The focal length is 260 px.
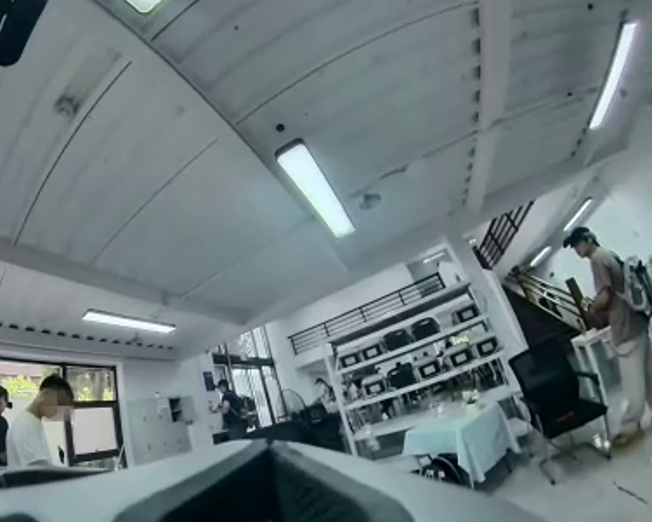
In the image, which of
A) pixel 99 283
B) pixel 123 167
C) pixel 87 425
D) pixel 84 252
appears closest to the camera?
pixel 123 167

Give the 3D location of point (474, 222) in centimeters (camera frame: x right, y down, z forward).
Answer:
(198.9, -55.7, 347.5)

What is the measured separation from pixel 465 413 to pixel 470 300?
4.447 ft

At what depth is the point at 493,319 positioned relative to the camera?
2.861m

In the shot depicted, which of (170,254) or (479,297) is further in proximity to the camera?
(479,297)

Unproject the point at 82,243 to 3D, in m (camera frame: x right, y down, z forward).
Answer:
(-2.050, -0.256, 1.693)

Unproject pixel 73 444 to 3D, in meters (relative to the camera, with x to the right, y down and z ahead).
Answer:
(-3.553, 2.505, 2.042)

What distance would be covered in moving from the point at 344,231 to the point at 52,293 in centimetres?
316.1

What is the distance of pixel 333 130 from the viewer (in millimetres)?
1963

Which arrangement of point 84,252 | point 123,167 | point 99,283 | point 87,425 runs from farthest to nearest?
point 87,425
point 99,283
point 84,252
point 123,167

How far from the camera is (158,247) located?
2.174m

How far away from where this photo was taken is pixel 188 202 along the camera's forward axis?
1.940 m

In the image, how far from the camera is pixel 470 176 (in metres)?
3.013

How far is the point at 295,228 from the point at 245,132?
1200 mm

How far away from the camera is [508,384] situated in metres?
2.611

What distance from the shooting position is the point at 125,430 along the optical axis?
2707 millimetres

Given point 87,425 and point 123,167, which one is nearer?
point 123,167

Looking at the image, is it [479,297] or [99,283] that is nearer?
[99,283]

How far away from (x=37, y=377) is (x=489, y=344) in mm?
5872

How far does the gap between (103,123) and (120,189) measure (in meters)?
0.529

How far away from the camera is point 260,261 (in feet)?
9.936

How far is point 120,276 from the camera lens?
2234 mm

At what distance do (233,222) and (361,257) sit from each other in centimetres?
203.0
